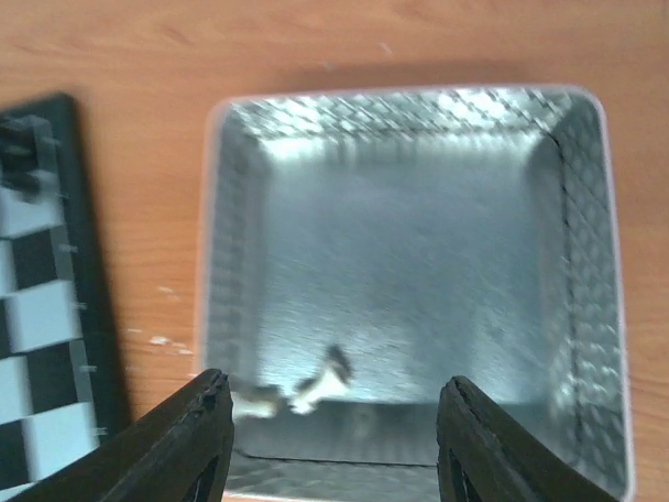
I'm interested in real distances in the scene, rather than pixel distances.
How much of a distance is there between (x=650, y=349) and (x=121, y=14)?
35.4cm

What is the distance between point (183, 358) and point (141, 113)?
0.146m

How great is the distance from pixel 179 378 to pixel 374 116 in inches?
6.75

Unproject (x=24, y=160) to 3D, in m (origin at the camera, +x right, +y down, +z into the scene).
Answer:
(-0.176, -0.052, 0.240)

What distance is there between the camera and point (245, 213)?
240mm

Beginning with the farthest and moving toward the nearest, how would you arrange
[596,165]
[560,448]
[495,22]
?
[495,22] > [560,448] > [596,165]

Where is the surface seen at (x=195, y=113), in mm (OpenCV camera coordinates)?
(-82, -81, 251)

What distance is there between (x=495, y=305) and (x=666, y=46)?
0.170m

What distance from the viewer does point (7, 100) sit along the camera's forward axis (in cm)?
26.5

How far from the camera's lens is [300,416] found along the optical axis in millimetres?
222

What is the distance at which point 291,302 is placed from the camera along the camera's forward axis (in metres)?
0.231

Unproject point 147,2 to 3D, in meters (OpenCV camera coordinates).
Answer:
(-0.117, -0.156, 0.265)

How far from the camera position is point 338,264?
0.758 feet

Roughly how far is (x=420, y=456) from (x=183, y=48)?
26.6 cm

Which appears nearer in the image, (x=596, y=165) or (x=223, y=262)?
(x=596, y=165)

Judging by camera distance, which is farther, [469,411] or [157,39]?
[157,39]

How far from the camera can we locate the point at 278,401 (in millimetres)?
224

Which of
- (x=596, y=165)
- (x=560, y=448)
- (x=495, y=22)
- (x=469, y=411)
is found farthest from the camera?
(x=495, y=22)

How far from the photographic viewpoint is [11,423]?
0.220 meters

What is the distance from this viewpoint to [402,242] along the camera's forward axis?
0.751 ft

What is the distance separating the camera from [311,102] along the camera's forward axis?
201 millimetres

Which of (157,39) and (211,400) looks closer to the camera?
(211,400)

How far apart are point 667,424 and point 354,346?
0.154 metres
